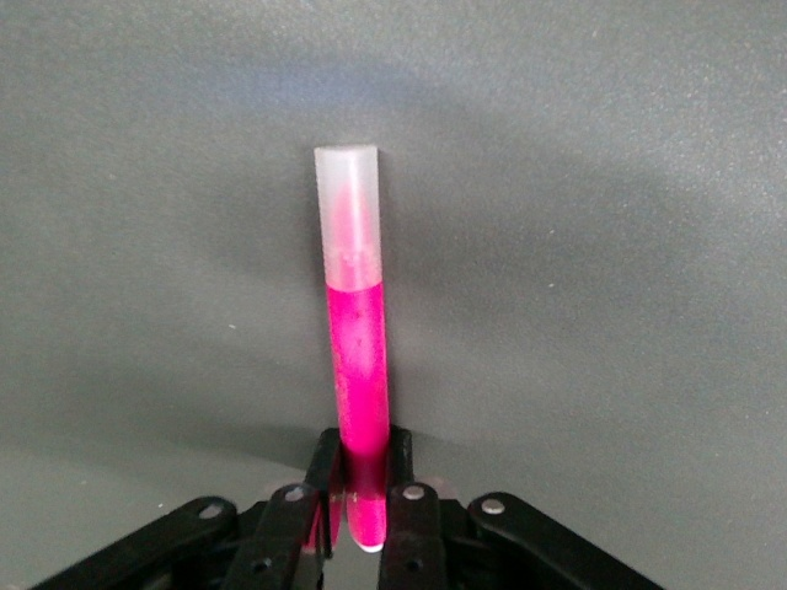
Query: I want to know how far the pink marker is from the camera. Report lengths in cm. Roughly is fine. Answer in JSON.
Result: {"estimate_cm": 11}
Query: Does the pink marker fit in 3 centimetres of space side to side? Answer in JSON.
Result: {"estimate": true}
